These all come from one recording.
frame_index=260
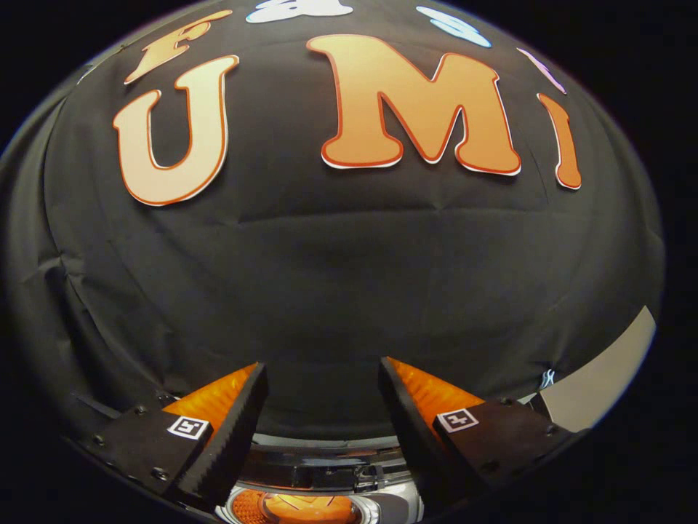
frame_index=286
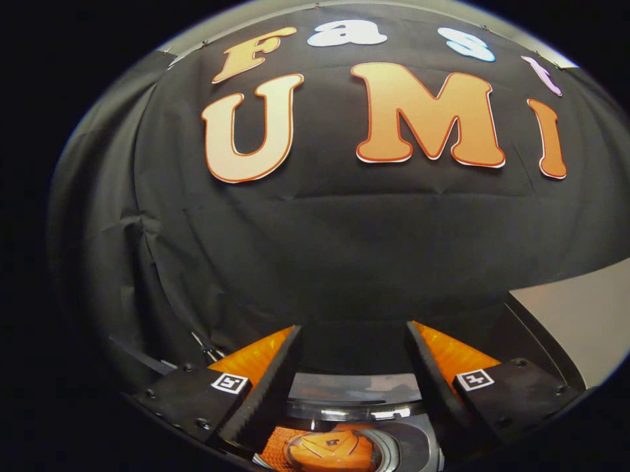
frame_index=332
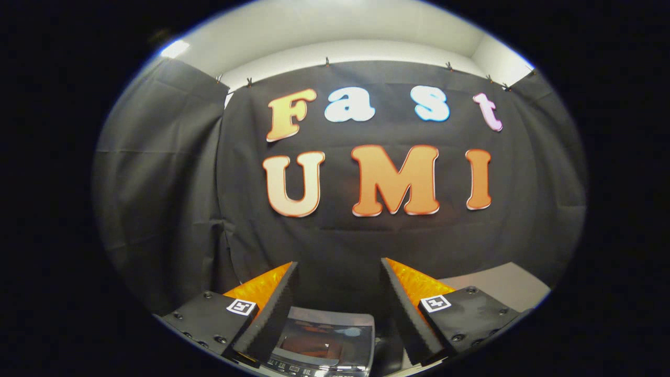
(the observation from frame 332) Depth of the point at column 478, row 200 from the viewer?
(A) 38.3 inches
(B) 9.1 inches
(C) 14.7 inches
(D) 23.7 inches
(D) 23.7 inches

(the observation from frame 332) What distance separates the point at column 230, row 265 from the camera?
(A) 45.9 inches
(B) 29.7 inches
(B) 29.7 inches

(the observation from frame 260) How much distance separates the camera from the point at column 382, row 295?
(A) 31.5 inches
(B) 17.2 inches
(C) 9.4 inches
(B) 17.2 inches

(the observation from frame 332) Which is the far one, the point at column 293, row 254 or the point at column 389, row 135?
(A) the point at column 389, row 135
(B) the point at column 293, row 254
(B) the point at column 293, row 254

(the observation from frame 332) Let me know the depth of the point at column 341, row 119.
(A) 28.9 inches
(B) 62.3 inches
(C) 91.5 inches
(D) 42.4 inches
(A) 28.9 inches

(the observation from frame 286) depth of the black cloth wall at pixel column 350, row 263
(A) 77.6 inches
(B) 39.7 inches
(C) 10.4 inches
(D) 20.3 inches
(D) 20.3 inches

